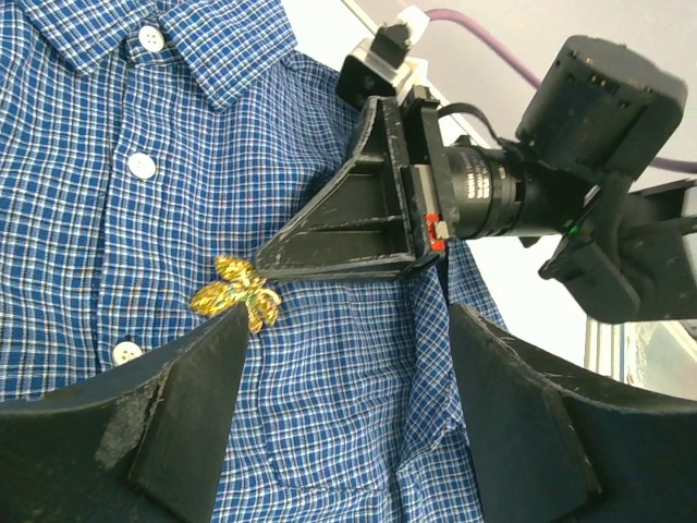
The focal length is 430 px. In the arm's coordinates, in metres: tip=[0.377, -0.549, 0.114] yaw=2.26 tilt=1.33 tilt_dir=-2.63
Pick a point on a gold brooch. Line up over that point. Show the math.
Gold brooch: at (243, 286)
Spot straight below the gripper: (245, 356)
Gap right in the image: about -0.008 m
Gap up in the image: about 0.035 m
Image right, in the arm's axes = (cos(yaw), sin(yaw)) = (cos(2.26), sin(2.26)) = (-0.636, 0.772)
Image up, in the arm's axes = (-sin(yaw), cos(yaw)) = (-0.772, -0.636)
Move = gap right * image right + gap up * image up = -0.008 * (-0.636, 0.772) + 0.035 * (-0.772, -0.636) = (-0.022, -0.028) m
Target = tip + move = (0.377, -0.549) + (-0.022, -0.028) = (0.355, -0.577) m
Distance to move = sqrt((-0.022)^2 + (-0.028)^2) = 0.036 m
Lined up already (within 0.02 m)? 0.036 >= 0.02, so no
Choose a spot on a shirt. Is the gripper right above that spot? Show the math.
Shirt: at (346, 430)
Spot straight below the gripper: (245, 356)
Gap right in the image: about 0.062 m
Gap up in the image: about -0.036 m
Image right, in the arm's axes = (cos(yaw), sin(yaw)) = (cos(2.26), sin(2.26)) = (-0.636, 0.772)
Image up, in the arm's axes = (-sin(yaw), cos(yaw)) = (-0.772, -0.636)
Move = gap right * image right + gap up * image up = 0.062 * (-0.636, 0.772) + (-0.036) * (-0.772, -0.636) = (-0.012, 0.071) m
Target = tip + move = (0.377, -0.549) + (-0.012, 0.071) = (0.365, -0.478) m
Distance to move = sqrt((-0.012)^2 + 0.071^2) = 0.072 m
Lined up (within 0.02 m)? 0.072 >= 0.02, so no
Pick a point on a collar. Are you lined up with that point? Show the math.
Collar: at (229, 40)
Spot straight below the gripper: (245, 356)
Gap right in the image: about -0.037 m
Gap up in the image: about 0.178 m
Image right, in the arm's axes = (cos(yaw), sin(yaw)) = (cos(2.26), sin(2.26)) = (-0.636, 0.772)
Image up, in the arm's axes = (-sin(yaw), cos(yaw)) = (-0.772, -0.636)
Move = gap right * image right + gap up * image up = -0.037 * (-0.636, 0.772) + 0.178 * (-0.772, -0.636) = (-0.114, -0.142) m
Target = tip + move = (0.377, -0.549) + (-0.114, -0.142) = (0.263, -0.691) m
Distance to move = sqrt((-0.114)^2 + (-0.142)^2) = 0.182 m
Lined up (within 0.02 m)? 0.182 >= 0.02, so no
